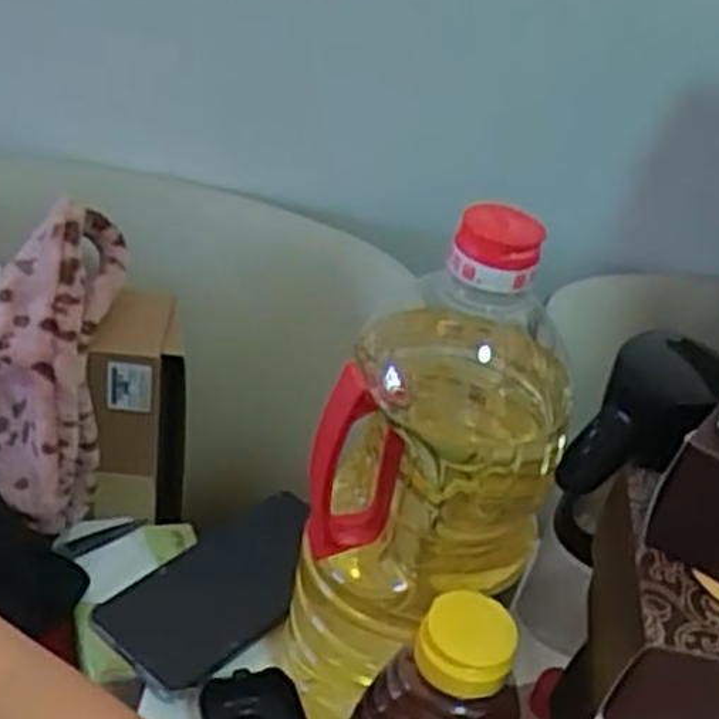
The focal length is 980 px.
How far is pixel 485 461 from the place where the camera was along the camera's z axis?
429 millimetres

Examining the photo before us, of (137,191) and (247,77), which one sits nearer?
(247,77)

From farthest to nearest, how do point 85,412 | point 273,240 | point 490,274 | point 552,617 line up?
point 273,240, point 85,412, point 552,617, point 490,274

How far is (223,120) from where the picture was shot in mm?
677

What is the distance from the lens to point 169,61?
0.58m

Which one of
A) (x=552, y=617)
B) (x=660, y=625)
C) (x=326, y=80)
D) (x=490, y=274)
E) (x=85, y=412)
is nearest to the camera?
(x=660, y=625)

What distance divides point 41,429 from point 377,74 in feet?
1.02

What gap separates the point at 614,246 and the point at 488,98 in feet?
0.75

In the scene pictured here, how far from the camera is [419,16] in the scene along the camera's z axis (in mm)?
477

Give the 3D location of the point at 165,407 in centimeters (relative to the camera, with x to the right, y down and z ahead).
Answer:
(-13.7, 3.4, 68.5)

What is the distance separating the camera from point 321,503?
44.4cm

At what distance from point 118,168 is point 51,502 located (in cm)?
28.8

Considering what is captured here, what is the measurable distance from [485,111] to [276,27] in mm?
207

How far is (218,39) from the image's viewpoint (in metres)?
0.54

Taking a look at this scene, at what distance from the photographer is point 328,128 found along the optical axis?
66.0cm

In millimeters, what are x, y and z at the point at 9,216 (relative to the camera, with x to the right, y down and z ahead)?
(-287, -117, 797)

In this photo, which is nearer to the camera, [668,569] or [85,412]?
[668,569]

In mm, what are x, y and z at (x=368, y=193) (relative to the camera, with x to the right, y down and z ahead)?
(7, -127, 770)

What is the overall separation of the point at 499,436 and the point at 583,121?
13.13 inches

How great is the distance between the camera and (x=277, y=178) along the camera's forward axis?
761 millimetres

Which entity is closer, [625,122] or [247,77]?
[247,77]

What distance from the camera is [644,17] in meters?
0.55

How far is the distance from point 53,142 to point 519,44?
0.38m
